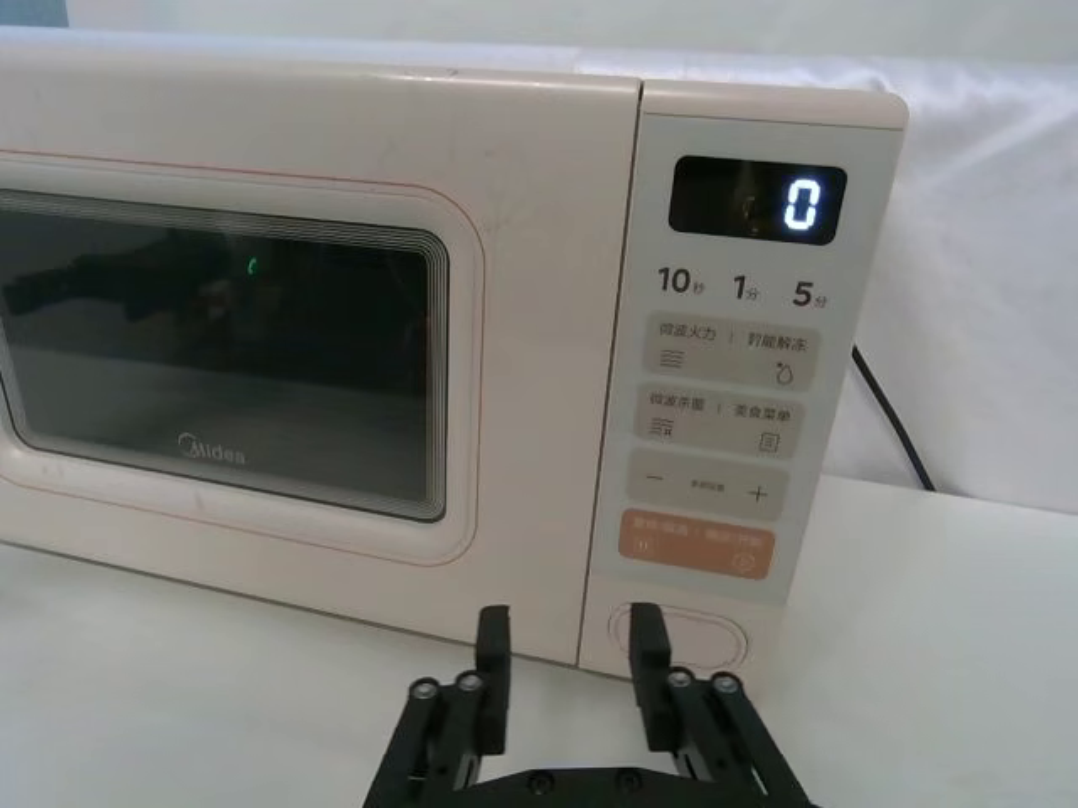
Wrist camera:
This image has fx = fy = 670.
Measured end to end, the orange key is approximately 6 centimeters.
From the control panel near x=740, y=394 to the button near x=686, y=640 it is 11 centimeters.
